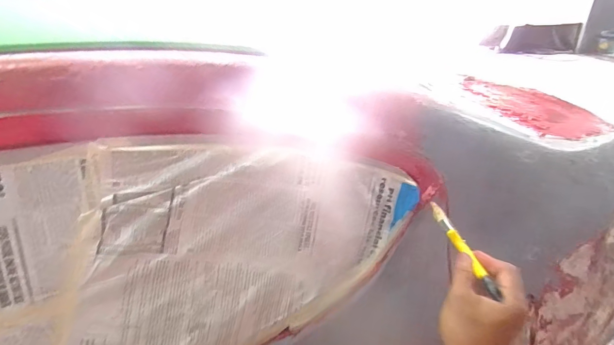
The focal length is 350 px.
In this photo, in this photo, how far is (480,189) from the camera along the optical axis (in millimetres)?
623

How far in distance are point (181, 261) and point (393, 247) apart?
1.026ft

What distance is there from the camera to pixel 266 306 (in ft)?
1.521

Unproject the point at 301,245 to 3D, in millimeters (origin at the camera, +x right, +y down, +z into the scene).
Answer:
(-7, 103, 486)

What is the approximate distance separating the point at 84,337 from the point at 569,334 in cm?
95.1

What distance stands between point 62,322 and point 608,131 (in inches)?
49.14

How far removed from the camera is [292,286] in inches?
18.84

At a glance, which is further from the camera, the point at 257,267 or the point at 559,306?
the point at 559,306

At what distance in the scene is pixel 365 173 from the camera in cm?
51.9

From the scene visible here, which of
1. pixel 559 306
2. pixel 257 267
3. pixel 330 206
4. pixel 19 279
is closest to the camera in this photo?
pixel 19 279

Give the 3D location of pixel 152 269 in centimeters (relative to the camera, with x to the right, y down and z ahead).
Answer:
(-18.1, 11.3, 40.4)

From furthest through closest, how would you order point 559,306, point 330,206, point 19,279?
point 559,306
point 330,206
point 19,279

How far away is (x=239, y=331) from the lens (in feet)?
1.489

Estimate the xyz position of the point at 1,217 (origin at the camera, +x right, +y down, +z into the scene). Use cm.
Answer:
(-30.5, 4.5, 34.5)

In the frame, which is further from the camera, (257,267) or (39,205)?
(257,267)

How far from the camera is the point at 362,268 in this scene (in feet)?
1.727

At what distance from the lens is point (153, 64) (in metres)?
0.406

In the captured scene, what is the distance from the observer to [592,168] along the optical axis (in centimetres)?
77.2

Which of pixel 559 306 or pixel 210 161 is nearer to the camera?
pixel 210 161

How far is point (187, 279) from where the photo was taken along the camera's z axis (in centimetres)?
42.0

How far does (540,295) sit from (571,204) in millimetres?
203

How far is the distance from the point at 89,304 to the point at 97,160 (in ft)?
0.517

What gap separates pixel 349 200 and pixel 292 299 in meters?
0.162
